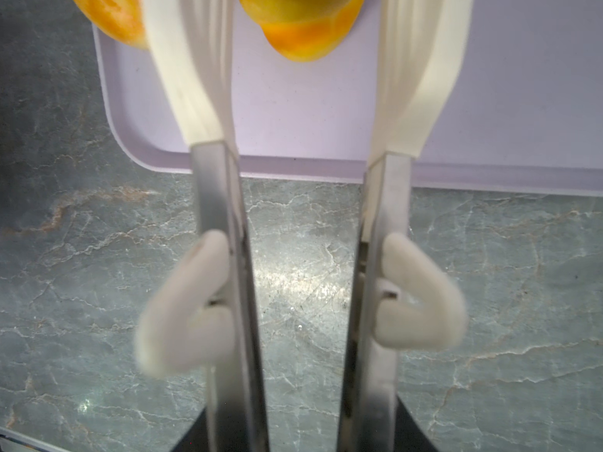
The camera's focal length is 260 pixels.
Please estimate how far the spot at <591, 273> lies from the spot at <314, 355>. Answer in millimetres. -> around 176 millimetres
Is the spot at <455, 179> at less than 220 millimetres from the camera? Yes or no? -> yes
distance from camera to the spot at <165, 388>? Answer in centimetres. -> around 24.3 centimetres
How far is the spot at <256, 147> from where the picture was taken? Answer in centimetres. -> around 16.2 centimetres
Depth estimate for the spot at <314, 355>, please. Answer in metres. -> around 0.200 metres
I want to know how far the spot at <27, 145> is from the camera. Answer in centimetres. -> around 20.1 centimetres
